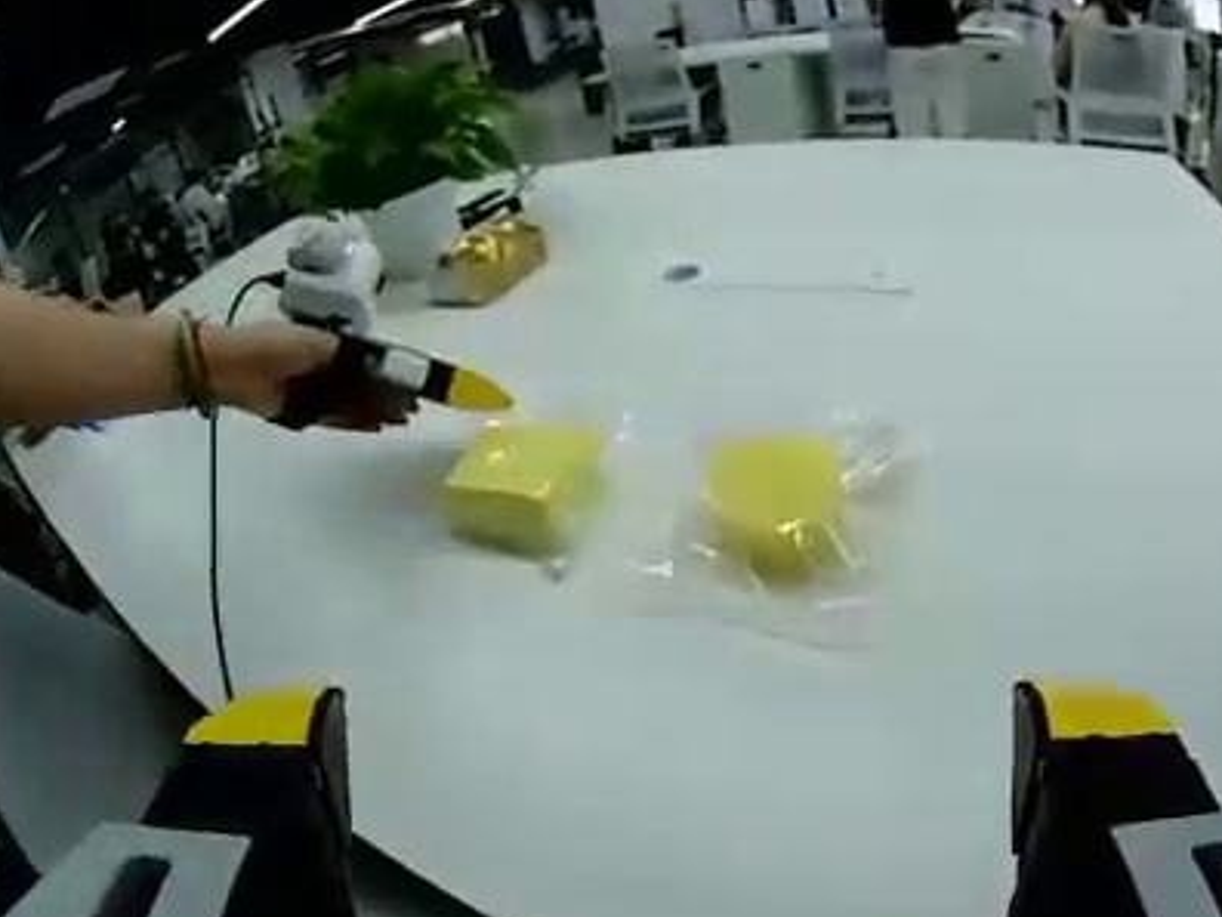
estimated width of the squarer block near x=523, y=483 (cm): 10.6
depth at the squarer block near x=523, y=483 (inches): 15.4
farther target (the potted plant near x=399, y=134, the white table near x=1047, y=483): potted plant
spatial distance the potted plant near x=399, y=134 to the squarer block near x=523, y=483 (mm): 636
